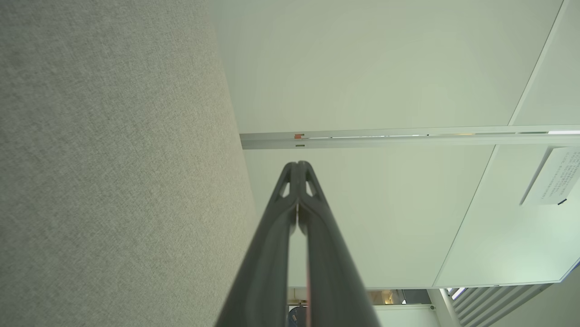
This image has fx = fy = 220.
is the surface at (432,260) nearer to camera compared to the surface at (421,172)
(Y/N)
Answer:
N.
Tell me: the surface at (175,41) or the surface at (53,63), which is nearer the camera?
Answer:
Pretty sure it's the surface at (53,63).
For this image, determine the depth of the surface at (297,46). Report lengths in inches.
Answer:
About 26 in.
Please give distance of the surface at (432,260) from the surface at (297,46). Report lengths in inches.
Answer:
Close to 45 in.
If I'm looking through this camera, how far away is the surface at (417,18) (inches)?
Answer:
Somewhere near 23 in.
